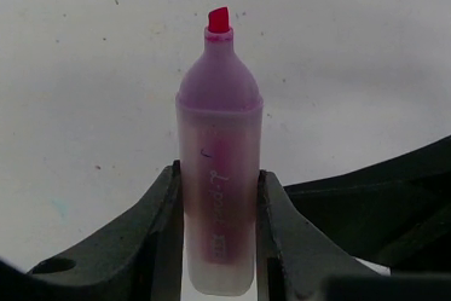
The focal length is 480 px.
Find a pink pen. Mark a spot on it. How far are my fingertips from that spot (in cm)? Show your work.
Where the fingertips would meet: at (224, 180), depth: about 14.9 cm
Pink pen: at (219, 121), depth: about 12.5 cm
Forward = object depth - fingertip depth = 12.5 - 14.9 = -2.4 cm
Right of the fingertips: about 0.0 cm
Down from the fingertips: about -1.8 cm
Total distance = sqrt(forward^2 + right^2 + down^2) = sqrt((-2.4)^2 + 0.0^2 + (-1.8)^2) = 3.0 cm
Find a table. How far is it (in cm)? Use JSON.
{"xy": [4, 12], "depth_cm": 29.0}
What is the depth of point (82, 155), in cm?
33.3
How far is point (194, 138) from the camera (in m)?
0.129
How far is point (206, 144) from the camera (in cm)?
12.9
